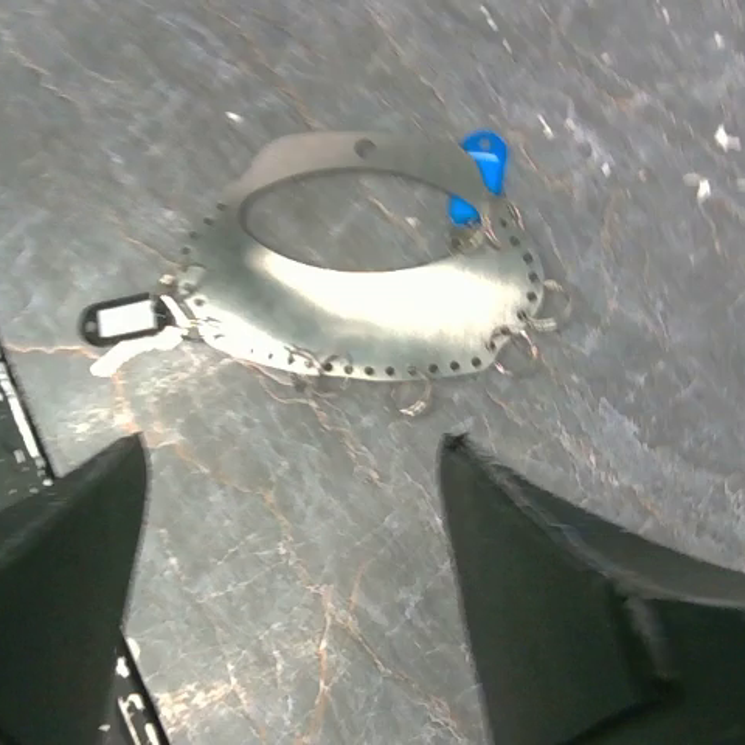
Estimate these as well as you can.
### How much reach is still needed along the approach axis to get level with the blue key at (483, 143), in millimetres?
200 mm.

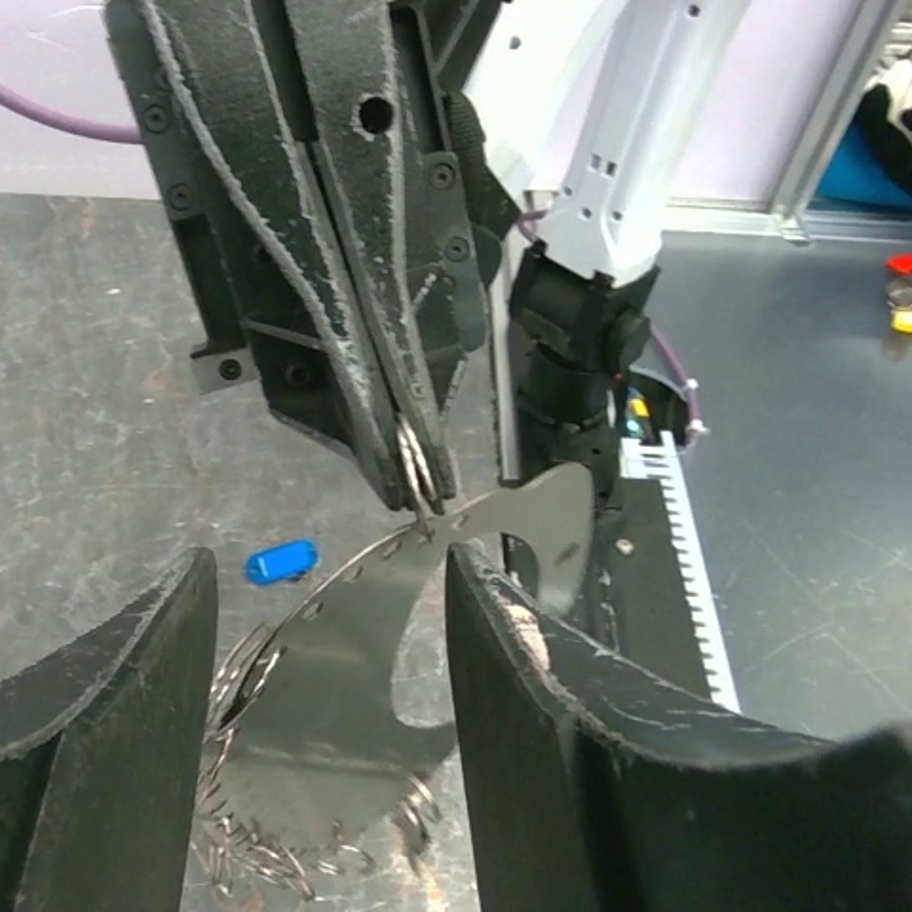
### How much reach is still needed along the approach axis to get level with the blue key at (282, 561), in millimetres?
207 mm.

